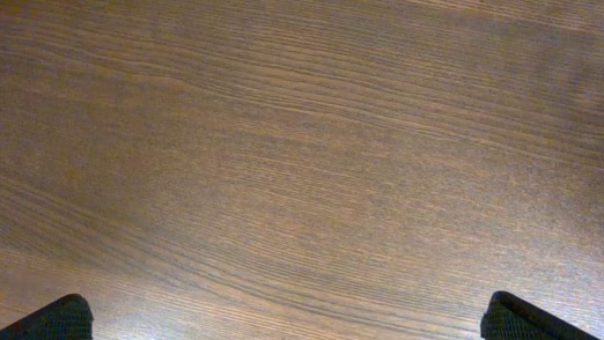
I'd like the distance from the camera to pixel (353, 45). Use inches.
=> 12.4 in from the camera.
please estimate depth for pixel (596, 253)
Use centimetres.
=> That's 29.2 cm.
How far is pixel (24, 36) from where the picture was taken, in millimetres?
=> Around 343 mm.
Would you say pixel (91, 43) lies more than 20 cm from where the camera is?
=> yes
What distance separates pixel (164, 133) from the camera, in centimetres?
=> About 32.8 cm from the camera.
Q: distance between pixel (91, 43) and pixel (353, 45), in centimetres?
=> About 23.2 cm, straight-line.
